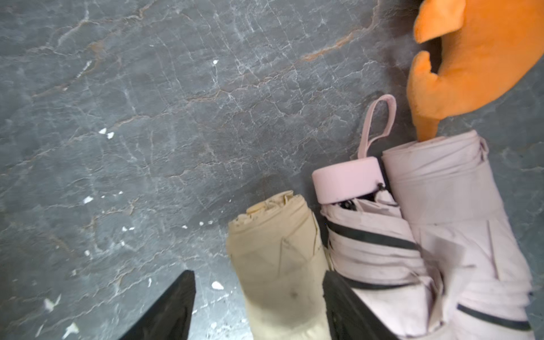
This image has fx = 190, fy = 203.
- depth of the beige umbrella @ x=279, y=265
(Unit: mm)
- 105 millimetres
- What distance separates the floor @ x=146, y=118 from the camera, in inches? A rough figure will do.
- 6 inches
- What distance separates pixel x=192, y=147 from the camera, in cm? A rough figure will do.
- 16 centimetres
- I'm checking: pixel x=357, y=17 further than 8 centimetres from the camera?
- Yes
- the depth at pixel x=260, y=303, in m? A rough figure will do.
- 0.10 metres
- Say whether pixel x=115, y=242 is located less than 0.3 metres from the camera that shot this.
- Yes
